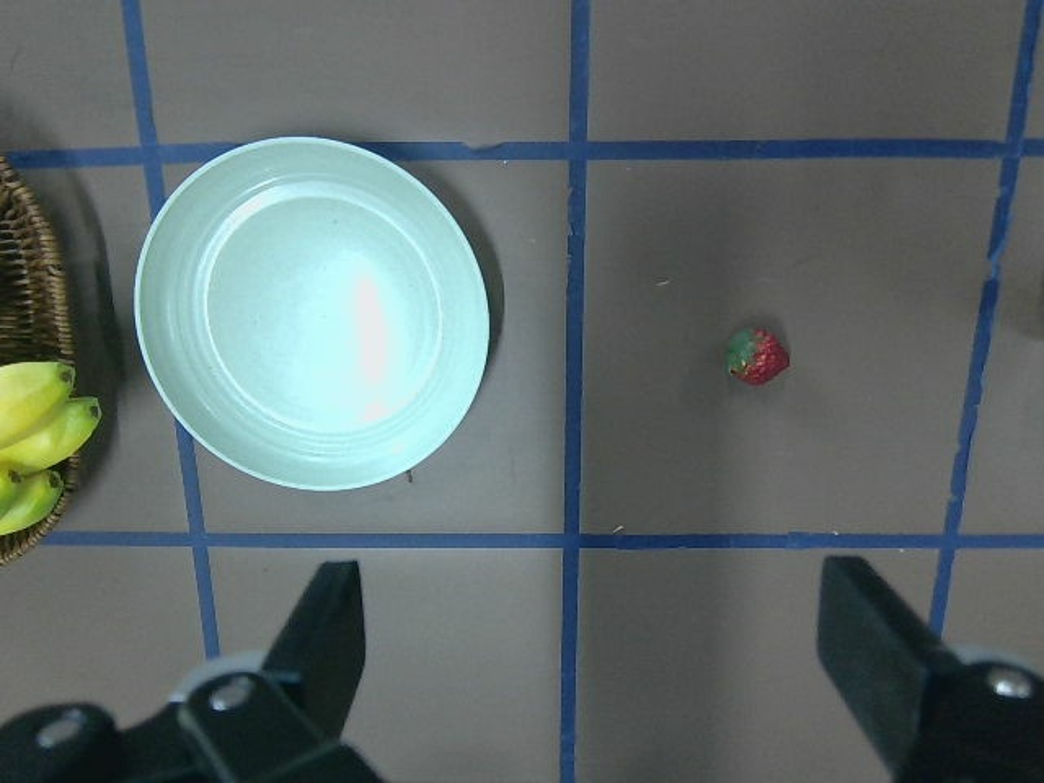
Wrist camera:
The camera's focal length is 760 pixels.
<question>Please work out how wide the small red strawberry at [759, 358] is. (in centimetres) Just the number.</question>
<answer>2.9</answer>
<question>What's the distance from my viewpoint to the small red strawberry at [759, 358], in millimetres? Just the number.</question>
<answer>422</answer>
